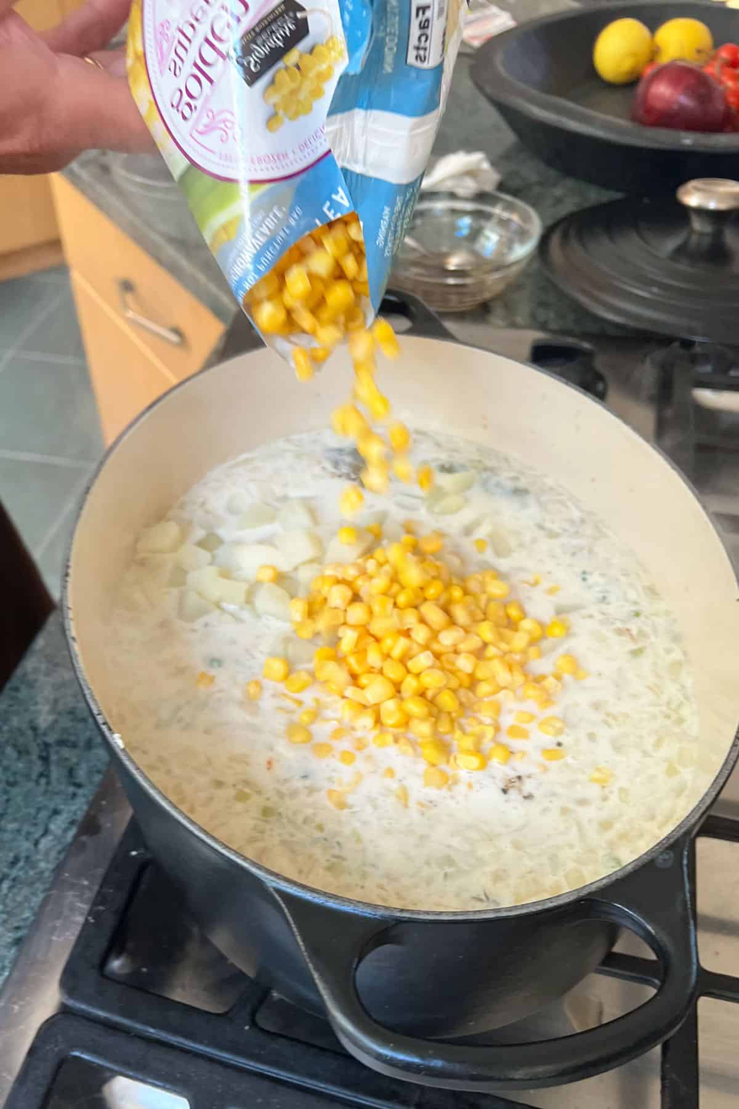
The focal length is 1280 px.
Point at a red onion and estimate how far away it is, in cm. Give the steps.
Location: (680, 99)
Opposite edges: (635, 93), (728, 108)
Span in pixels = sqrt((728 - 635)**2 + (108 - 93)**2) = 94 px
Physical span ~ 7.4 cm
Distance from the camera = focal length * physical span / span in pixels = 1280 * 7.4 / 94 = 100.8 cm
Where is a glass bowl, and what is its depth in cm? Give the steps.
Location: (464, 249)
Opposite edges: (390, 283), (537, 215)
Span in pixels = sqrt((537 - 390)**2 + (283 - 215)**2) = 162 px
Physical span ~ 12.4 cm
Distance from the camera = focal length * physical span / span in pixels = 1280 * 12.4 / 162 = 98.0 cm
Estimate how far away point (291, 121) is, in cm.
62.0
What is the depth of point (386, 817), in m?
0.72
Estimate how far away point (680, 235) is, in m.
0.94
